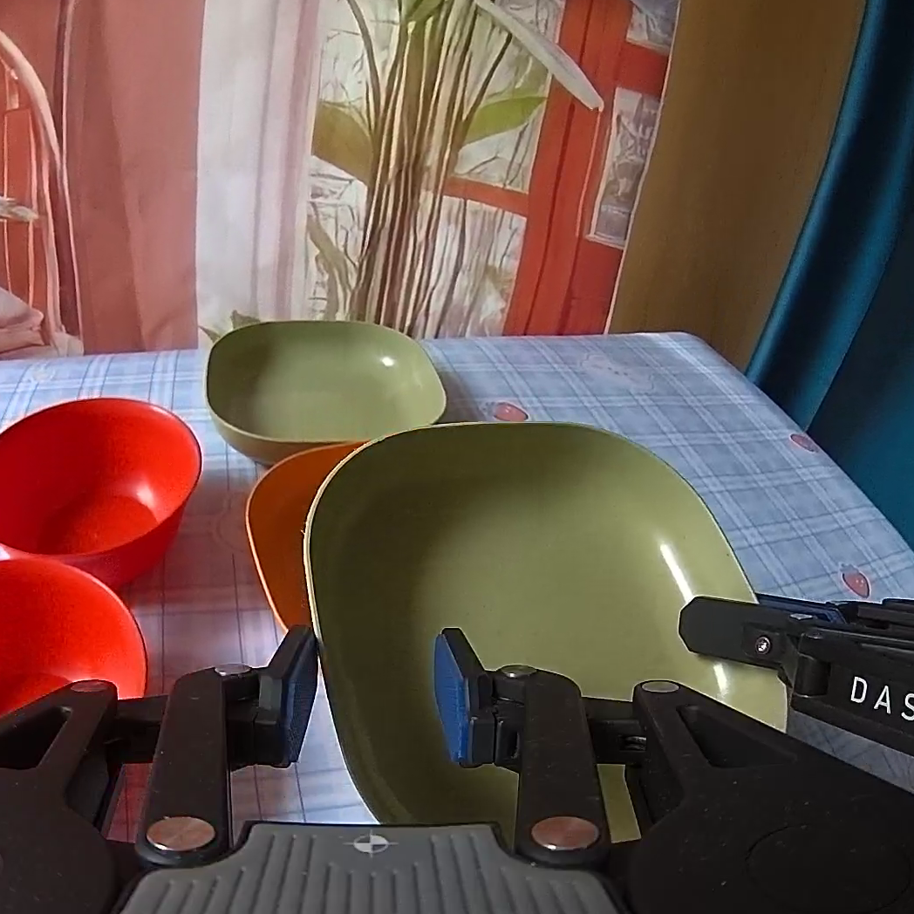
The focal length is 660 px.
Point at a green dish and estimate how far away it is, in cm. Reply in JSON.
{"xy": [289, 387], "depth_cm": 40.8}
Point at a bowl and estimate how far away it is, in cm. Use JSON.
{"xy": [3, 631], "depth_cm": 22.3}
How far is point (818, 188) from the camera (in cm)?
51.3
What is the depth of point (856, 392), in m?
0.57
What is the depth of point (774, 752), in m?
0.07
